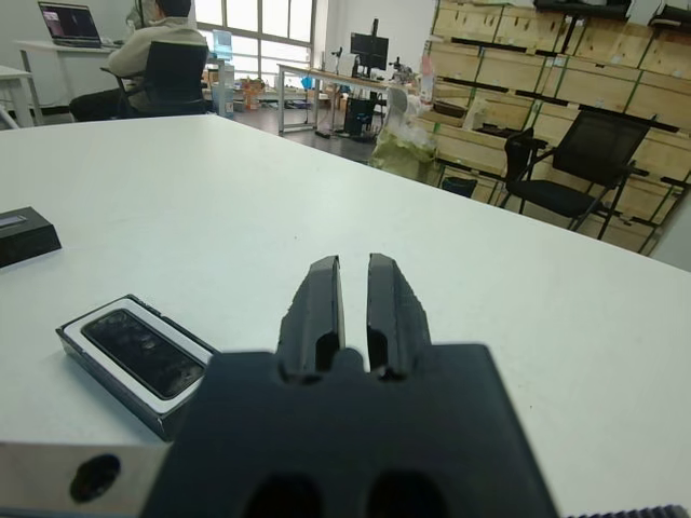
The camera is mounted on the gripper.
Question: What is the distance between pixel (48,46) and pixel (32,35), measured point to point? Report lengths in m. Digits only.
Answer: 1.27

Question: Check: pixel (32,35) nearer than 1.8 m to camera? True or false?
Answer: False

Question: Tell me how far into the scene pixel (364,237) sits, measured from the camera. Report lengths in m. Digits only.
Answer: 0.41

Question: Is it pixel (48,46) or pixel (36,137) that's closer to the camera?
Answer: pixel (36,137)

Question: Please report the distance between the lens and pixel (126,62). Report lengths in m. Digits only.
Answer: 1.87

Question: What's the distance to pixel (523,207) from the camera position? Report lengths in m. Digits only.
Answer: 2.31

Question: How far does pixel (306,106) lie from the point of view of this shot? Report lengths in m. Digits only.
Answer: 5.00

